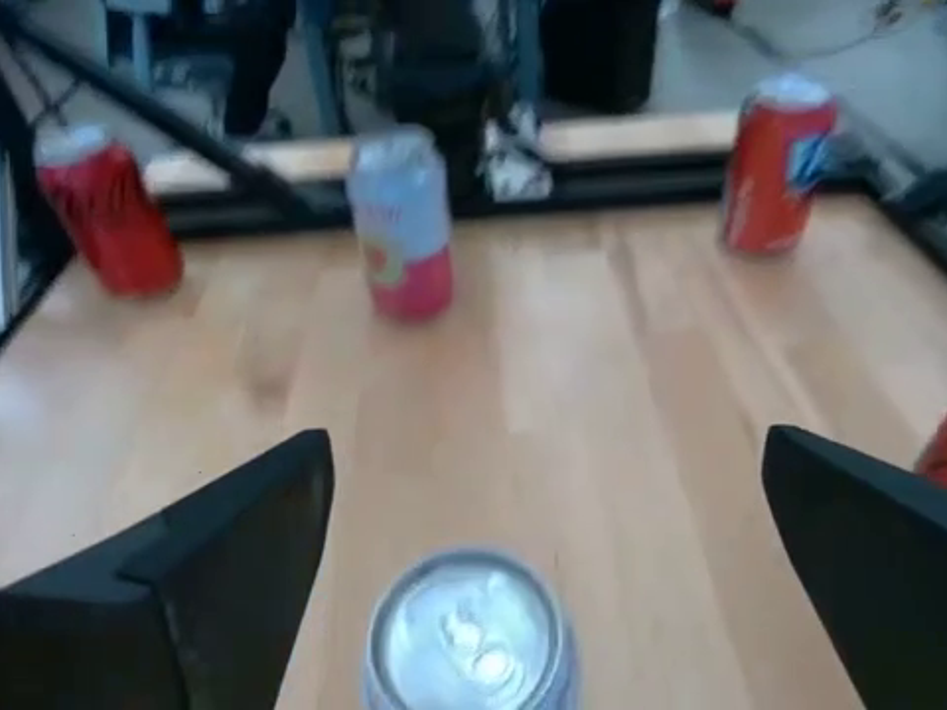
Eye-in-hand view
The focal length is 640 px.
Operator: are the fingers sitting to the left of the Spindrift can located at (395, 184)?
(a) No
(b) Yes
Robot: a
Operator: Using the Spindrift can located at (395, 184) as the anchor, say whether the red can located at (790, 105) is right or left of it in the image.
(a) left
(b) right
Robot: b
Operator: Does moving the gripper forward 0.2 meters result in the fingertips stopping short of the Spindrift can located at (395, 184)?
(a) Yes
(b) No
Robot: a
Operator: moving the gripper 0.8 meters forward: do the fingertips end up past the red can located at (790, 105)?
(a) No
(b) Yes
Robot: b
